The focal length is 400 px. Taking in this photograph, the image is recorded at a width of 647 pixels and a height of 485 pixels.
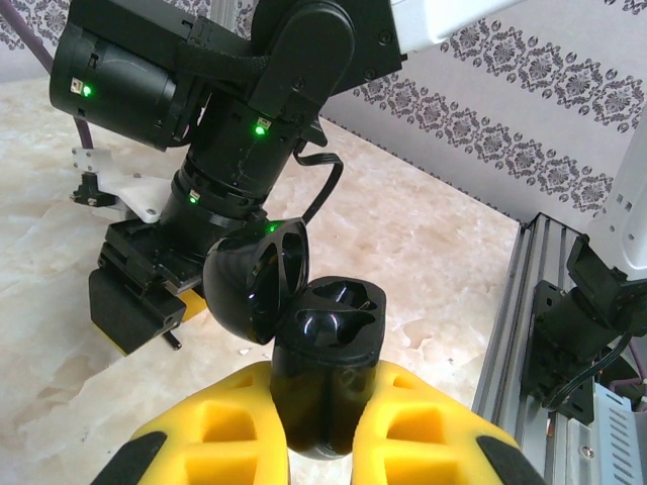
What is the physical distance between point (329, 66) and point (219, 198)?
0.099 m

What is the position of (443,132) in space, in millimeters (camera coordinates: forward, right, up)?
(721, 230, 206)

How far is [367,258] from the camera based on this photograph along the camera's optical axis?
0.480 metres

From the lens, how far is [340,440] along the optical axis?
76 mm

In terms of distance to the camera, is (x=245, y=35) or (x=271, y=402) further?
(x=245, y=35)

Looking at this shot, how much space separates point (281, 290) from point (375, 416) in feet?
0.111

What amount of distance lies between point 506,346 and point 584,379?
7.9 cm

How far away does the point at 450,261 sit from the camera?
1.717ft

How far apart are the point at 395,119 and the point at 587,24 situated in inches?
12.38

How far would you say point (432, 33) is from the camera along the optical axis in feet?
0.607

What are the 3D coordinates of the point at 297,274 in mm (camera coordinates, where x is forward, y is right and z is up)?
(100, -5, -7)

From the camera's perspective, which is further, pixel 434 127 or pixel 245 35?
pixel 245 35

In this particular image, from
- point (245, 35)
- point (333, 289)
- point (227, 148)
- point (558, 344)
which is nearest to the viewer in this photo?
point (333, 289)

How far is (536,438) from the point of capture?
361 millimetres

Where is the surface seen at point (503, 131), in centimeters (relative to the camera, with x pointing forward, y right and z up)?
(67.0, 31.8, 19.3)

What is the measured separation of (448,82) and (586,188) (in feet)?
0.947

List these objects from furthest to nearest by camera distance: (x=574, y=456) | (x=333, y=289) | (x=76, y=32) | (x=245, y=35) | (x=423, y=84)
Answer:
(x=245, y=35) > (x=423, y=84) > (x=574, y=456) > (x=76, y=32) > (x=333, y=289)

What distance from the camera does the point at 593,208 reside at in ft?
2.153

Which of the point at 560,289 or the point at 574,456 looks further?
the point at 560,289

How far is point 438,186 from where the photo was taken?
2.194 feet

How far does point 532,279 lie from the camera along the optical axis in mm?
547

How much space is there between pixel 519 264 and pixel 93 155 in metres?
0.545

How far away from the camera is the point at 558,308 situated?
43.8 centimetres
